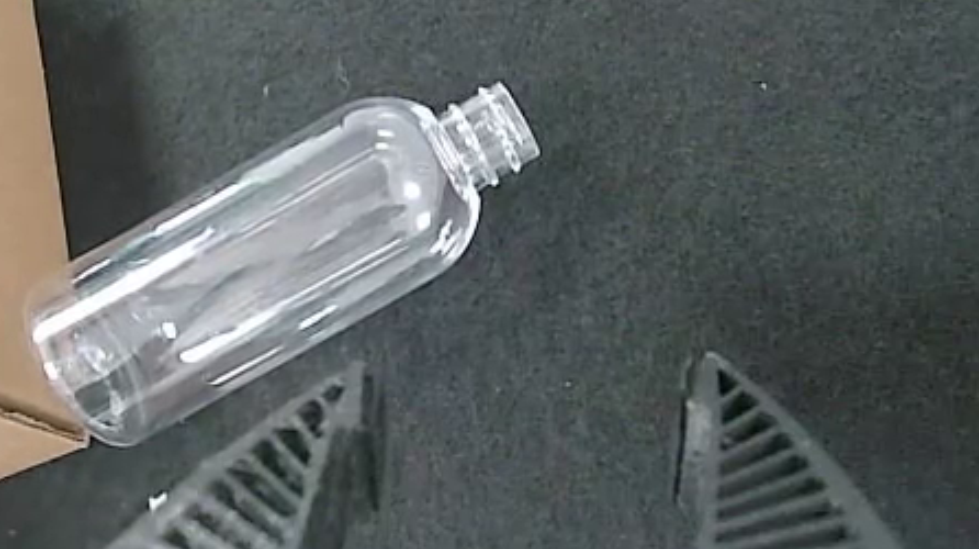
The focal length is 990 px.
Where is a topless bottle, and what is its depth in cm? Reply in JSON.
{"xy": [275, 264], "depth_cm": 20.3}
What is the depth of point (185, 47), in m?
0.28
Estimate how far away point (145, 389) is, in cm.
20.1
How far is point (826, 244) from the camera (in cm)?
21.1
